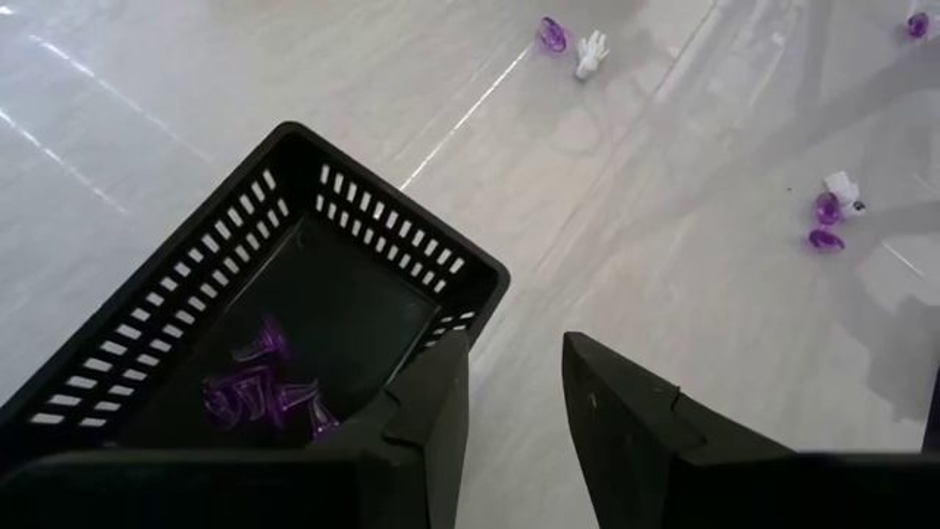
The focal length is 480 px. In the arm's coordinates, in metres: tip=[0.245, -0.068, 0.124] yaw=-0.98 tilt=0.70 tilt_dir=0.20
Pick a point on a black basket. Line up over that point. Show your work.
Black basket: at (294, 265)
Where the gripper would land: (412, 382)
Gap right in the image ≈ -0.059 m
Gap up in the image ≈ 0.053 m
Image right, in the arm's axes = (cos(yaw), sin(yaw)) = (cos(-0.98), sin(-0.98)) = (0.557, -0.830)
Image up, in the arm's axes = (-sin(yaw), cos(yaw)) = (0.830, 0.557)
Move = gap right × image right + gap up × image up = -0.059 × (0.557, -0.830) + 0.053 × (0.830, 0.557) = (0.011, 0.078) m
Target = tip + move = (0.245, -0.068) + (0.011, 0.078) = (0.256, 0.010) m
Length of the move = √(0.011² + 0.078²) = 0.079 m
Lined up before the move (within 0.02 m)? 0.079 ≥ 0.02, so no
